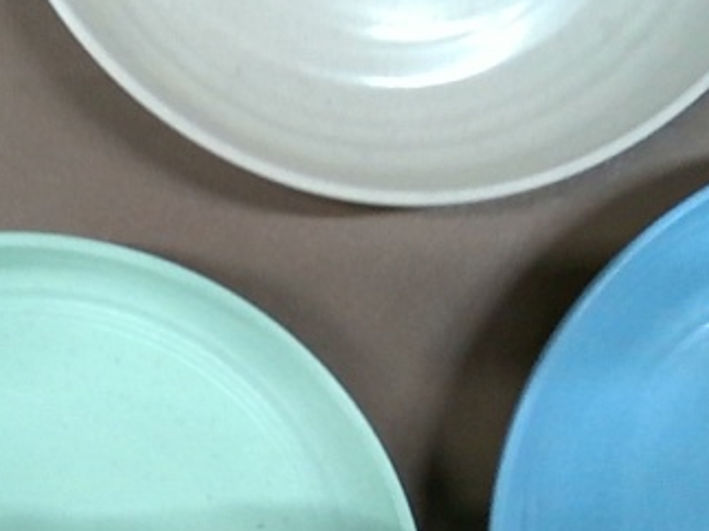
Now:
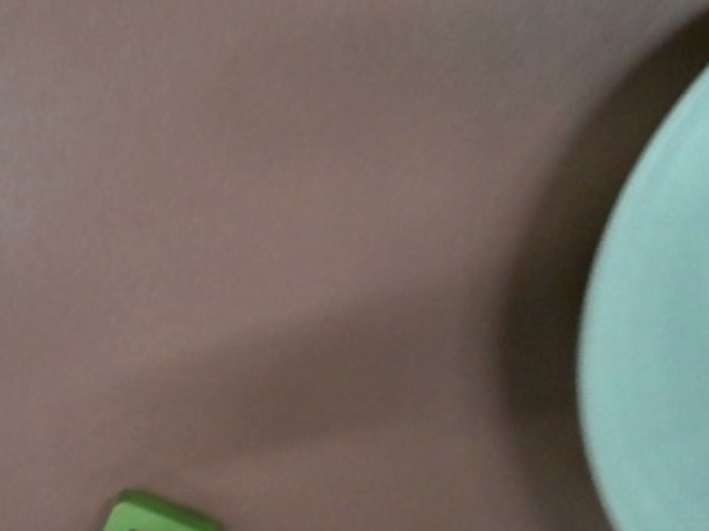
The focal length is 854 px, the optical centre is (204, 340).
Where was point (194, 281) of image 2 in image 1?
out of view
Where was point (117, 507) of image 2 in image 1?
out of view
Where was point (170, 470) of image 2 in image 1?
out of view
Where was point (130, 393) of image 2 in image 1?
out of view
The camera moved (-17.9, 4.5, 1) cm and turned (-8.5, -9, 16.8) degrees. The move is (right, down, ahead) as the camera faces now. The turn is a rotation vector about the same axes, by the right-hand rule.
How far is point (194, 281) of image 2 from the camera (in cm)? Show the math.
Match in image 1: out of view, so can't triangulate
Depth: about 23.4 cm
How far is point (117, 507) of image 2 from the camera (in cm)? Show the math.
Match in image 1: out of view, so can't triangulate
Depth: about 24.6 cm
